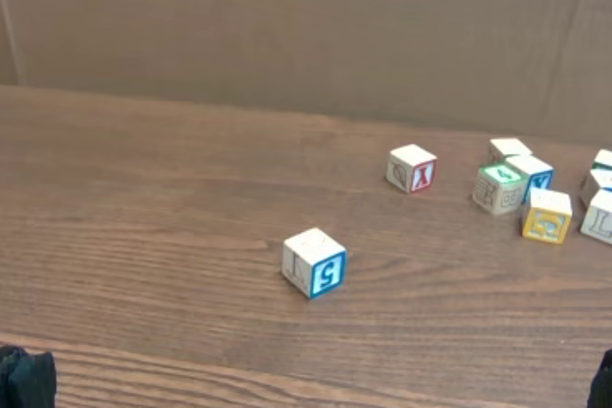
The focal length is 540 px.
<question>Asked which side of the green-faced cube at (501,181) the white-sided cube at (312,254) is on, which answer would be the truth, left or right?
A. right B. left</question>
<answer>B. left</answer>
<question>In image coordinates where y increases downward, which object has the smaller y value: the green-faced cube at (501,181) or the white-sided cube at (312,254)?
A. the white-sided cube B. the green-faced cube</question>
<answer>B. the green-faced cube</answer>
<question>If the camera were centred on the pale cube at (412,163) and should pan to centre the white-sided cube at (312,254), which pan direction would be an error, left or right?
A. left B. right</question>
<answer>B. right</answer>
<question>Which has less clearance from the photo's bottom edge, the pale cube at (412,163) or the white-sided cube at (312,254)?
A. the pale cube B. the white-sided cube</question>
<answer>B. the white-sided cube</answer>
